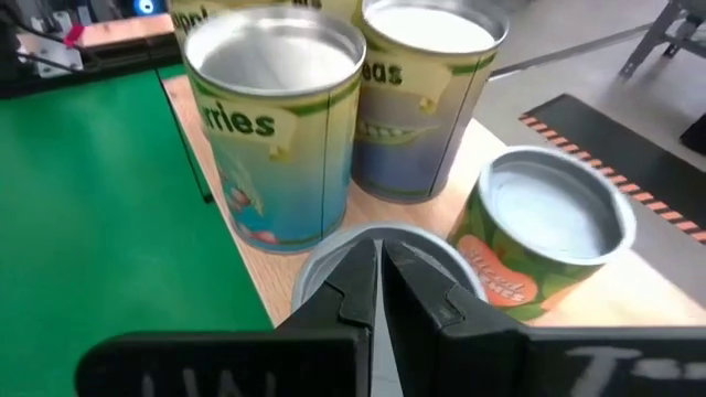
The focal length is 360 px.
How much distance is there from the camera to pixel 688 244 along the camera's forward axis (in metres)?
1.433

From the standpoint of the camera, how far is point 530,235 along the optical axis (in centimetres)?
14.5

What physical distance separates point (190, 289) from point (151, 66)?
16.20 inches

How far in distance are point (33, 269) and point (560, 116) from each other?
2286mm

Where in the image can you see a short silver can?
(329, 260)

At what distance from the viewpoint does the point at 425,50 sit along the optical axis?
14.8 cm

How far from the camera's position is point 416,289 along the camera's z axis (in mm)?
72

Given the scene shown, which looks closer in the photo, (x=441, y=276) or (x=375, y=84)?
(x=441, y=276)

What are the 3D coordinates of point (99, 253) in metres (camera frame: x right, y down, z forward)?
(-0.256, 0.057, 0.360)

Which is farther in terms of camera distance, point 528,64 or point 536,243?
point 528,64

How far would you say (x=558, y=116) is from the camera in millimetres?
2002

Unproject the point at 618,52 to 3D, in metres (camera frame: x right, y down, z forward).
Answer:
(1.934, -1.051, 2.579)

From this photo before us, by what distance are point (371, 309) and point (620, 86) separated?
286.5 cm

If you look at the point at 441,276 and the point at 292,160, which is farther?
the point at 292,160

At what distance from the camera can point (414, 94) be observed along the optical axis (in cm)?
16.4

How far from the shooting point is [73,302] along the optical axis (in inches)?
12.83

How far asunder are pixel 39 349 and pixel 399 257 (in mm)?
363

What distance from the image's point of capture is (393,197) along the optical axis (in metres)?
0.218
